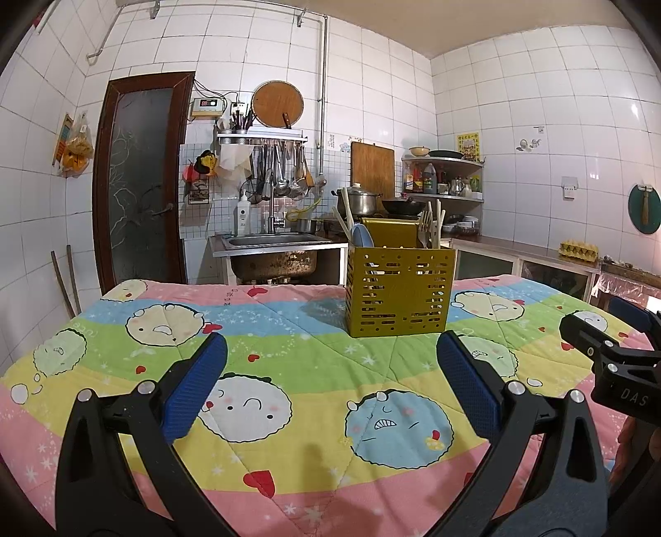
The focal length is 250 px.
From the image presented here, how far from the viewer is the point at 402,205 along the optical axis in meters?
1.649

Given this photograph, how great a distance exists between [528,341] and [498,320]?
8.3 centimetres

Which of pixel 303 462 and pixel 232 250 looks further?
pixel 232 250

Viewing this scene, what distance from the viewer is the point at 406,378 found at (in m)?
0.255

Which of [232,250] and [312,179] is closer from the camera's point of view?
[232,250]

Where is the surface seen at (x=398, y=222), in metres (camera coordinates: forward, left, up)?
(0.408, -0.113, 0.067)

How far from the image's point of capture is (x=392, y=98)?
1928mm

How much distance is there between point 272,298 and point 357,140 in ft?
5.749

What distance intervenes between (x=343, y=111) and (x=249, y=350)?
193.7cm

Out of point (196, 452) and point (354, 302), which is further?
point (354, 302)

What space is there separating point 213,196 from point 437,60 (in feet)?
8.891

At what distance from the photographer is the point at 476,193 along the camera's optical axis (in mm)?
1903

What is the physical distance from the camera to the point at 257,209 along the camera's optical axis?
5.139 feet

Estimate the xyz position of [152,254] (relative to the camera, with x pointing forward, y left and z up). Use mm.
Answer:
(1335, 1130, 53)

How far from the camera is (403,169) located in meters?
2.111

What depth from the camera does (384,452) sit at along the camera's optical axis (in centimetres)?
15.7

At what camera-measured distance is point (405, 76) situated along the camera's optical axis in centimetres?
194.9
